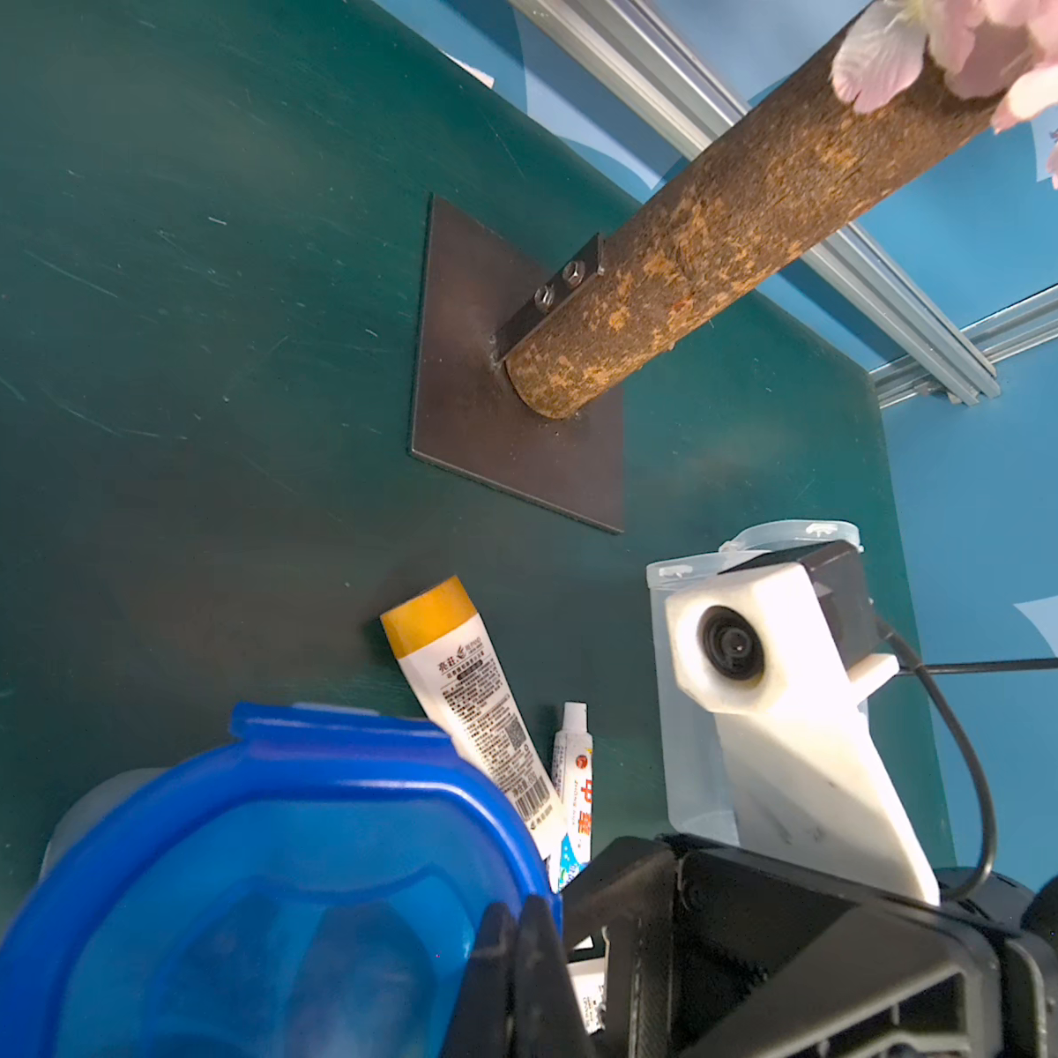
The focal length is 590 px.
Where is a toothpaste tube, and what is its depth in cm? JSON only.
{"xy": [439, 641], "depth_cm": 22.5}
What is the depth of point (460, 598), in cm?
23.4
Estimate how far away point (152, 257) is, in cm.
20.6
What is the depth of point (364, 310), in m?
0.253
